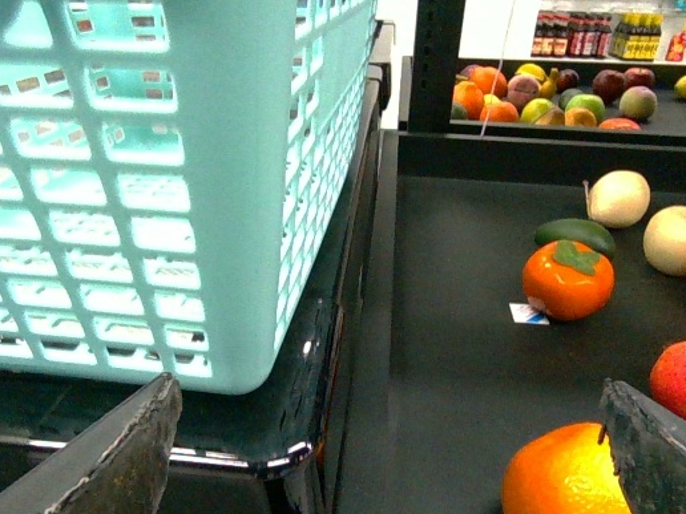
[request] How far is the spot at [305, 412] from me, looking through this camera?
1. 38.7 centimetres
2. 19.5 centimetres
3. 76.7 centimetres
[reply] 2. 19.5 centimetres
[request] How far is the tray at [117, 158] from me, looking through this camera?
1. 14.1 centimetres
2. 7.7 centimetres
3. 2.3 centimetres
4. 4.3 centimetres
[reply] 1. 14.1 centimetres
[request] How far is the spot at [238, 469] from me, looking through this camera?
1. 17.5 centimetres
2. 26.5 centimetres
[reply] 1. 17.5 centimetres
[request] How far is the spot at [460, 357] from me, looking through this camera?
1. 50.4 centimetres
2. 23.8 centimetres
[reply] 1. 50.4 centimetres
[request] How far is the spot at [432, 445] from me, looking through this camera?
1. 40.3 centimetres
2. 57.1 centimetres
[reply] 1. 40.3 centimetres
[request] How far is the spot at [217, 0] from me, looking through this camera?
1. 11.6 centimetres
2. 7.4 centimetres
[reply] 1. 11.6 centimetres
